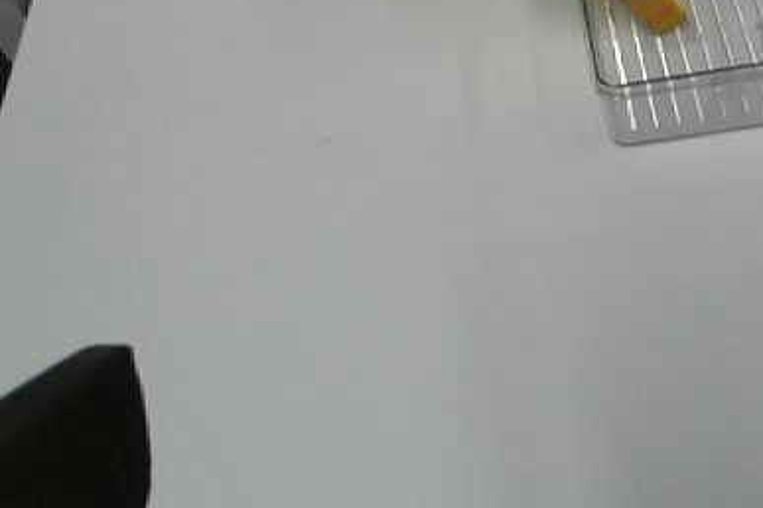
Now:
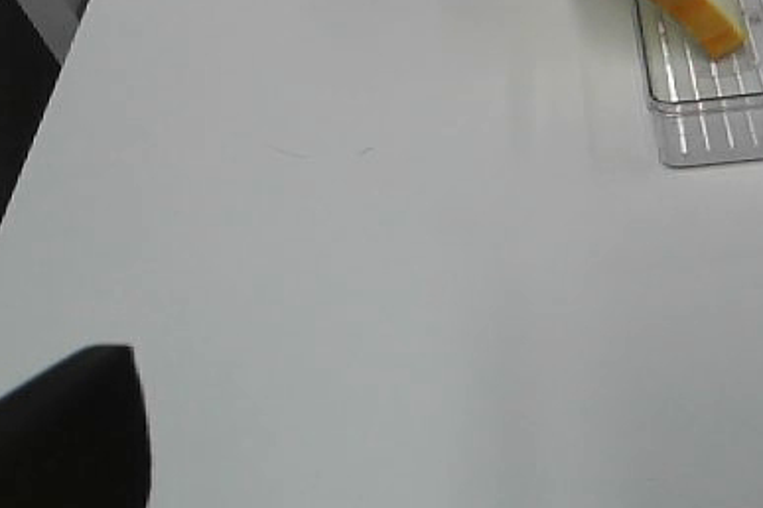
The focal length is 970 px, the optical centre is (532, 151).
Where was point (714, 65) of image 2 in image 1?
[659, 40]
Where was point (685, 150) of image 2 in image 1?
[634, 127]
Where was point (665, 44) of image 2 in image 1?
[610, 19]
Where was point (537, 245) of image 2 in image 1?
[495, 227]
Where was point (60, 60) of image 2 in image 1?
[10, 58]
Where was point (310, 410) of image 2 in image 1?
[285, 401]
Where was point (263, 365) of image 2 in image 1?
[235, 360]
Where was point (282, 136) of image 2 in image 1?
[239, 129]
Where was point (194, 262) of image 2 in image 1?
[160, 262]
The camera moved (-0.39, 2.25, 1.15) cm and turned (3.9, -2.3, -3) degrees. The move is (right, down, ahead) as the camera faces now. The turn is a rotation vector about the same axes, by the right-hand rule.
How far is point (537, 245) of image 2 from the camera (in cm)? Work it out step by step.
Same point in image 1: (495, 227)
Lens distortion: small
Corrected for the turn = (495, 227) rotated by (-3.9, 2.3, 3) degrees = (528, 293)
Parallax in y = 293 - 245 = 48 px
Pixels from centre = 293 - 151 = 142 px
Depth = (focal length * move down - pixels from centre * move ahead) / parallax = (970 * 2.25 - 142 * 1.15) / 48 = (2182.5 - 163.3) / 48 = 2019.2 / 48 = 42.1 cm
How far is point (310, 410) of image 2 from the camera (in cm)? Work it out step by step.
Same point in image 1: (285, 401)
Lens distortion: small
Corrected for the turn = (285, 401) rotated by (-3.9, 2.3, 3) degrees = (307, 457)
Parallax in y = 457 - 410 = 47 px
Pixels from centre = 457 - 151 = 306 px
Depth = (focal length * move down - pixels from centre * move ahead) / parallax = (970 * 2.25 - 306 * 1.15) / 47 = (2182.5 - 351.9) / 47 = 1830.6 / 47 = 38.9 cm
